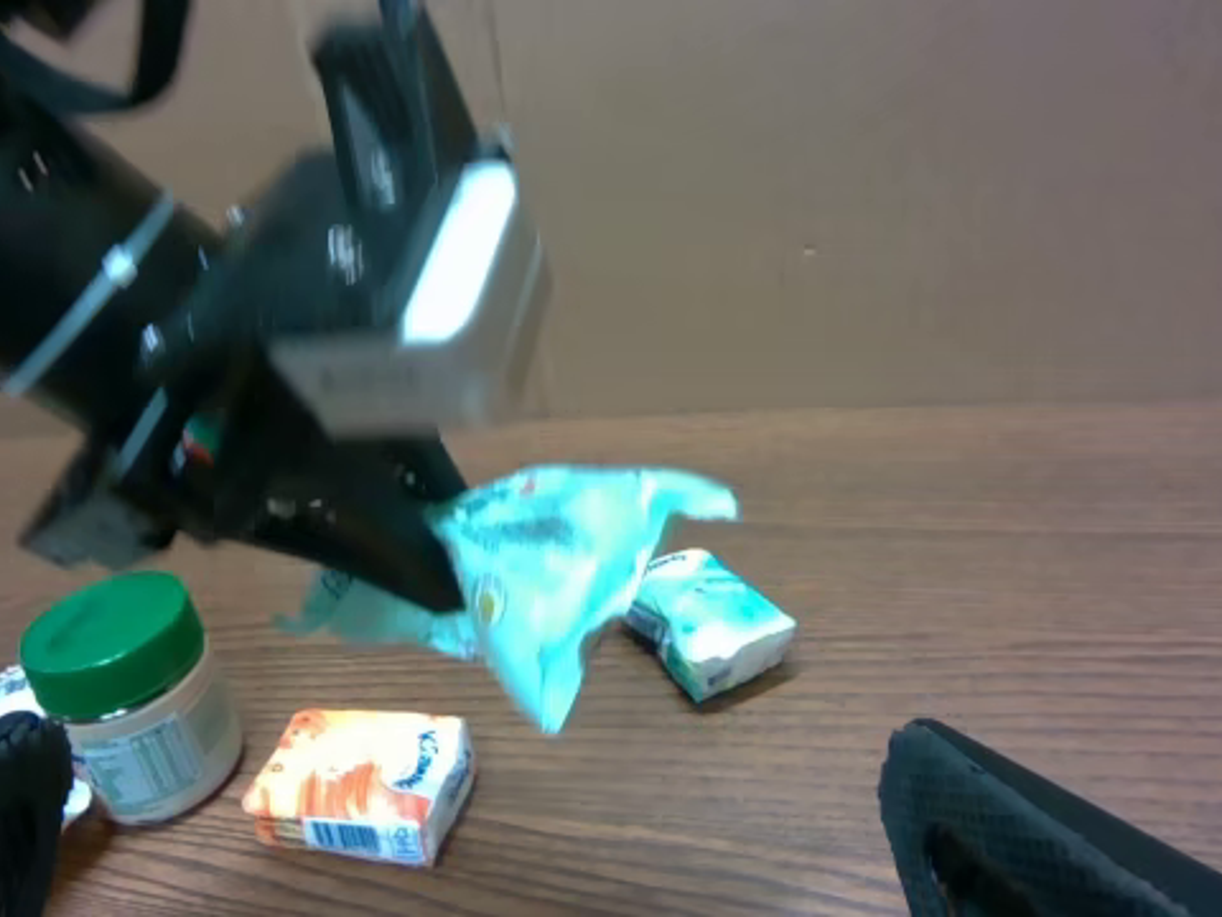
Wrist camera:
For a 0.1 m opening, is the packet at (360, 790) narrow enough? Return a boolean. true
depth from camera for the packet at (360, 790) 306 mm
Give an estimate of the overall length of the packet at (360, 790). 80 mm
